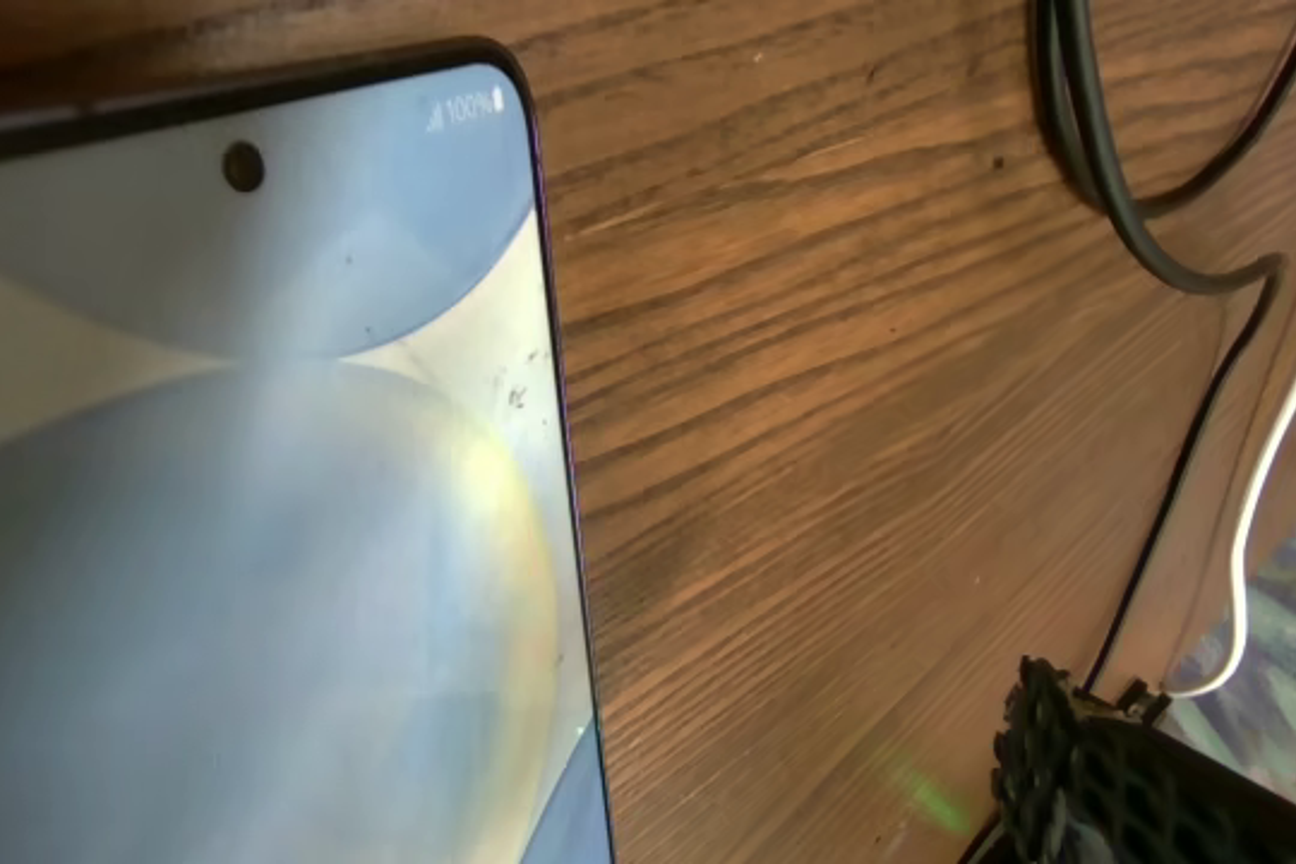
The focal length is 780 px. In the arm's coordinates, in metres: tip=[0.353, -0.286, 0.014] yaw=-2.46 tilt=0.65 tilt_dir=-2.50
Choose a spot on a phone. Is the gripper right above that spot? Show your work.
Phone: pixel (236, 637)
Where the gripper would land: (530, 598)
Gap right in the picture ≈ -0.038 m
Gap up in the picture ≈ 0.015 m (measured in the arm's xy plane; from this camera angle, the point appears below the landing spot)
Picture right, in the arm's axes = (cos(yaw), sin(yaw)) = (cos(-2.46), sin(-2.46)) = (-0.777, -0.630)
Picture up, in the arm's axes = (-sin(yaw), cos(yaw)) = (0.630, -0.777)
Move = gap right · picture right + gap up · picture up = -0.038 · (-0.777, -0.630) + 0.015 · (0.630, -0.777) = (0.039, 0.012) m
Target = tip + move = (0.353, -0.286) + (0.039, 0.012) = (0.392, -0.274) m
Length of the move = √(0.039² + 0.012²) = 0.041 m
Lined up (within 0.02 m)? 0.041 ≥ 0.02, so no
